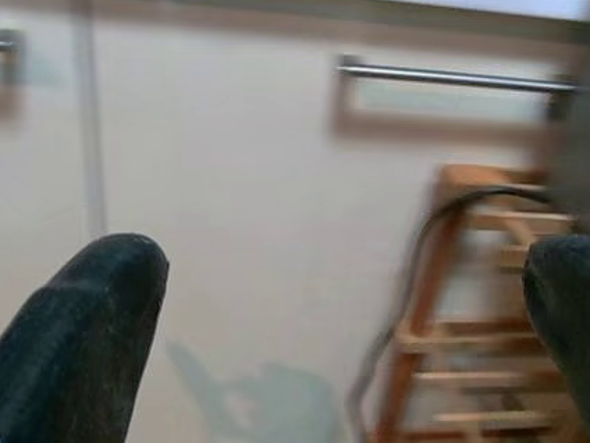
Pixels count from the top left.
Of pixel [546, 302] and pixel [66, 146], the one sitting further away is pixel [66, 146].
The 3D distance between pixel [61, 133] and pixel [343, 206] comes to 24.1cm.
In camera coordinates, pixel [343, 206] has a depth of 50.5cm.
